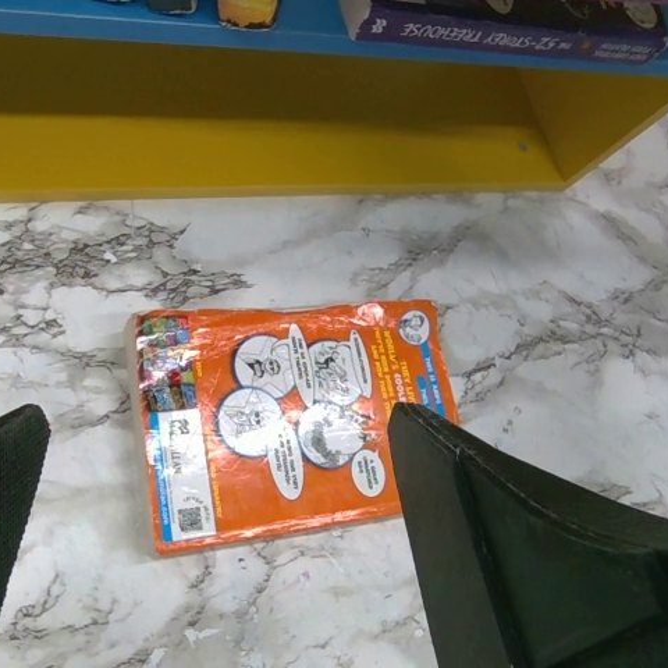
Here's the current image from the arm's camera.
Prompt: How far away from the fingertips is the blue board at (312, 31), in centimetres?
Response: 22 centimetres

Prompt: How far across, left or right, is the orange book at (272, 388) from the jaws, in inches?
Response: 1 inch to the right

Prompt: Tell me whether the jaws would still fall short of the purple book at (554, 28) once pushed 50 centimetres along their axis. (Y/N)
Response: N

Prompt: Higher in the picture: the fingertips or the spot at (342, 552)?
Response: the fingertips

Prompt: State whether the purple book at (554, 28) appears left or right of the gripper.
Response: right

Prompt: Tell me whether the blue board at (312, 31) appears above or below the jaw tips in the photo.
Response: above

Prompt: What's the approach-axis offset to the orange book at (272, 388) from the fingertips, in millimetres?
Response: 120 millimetres

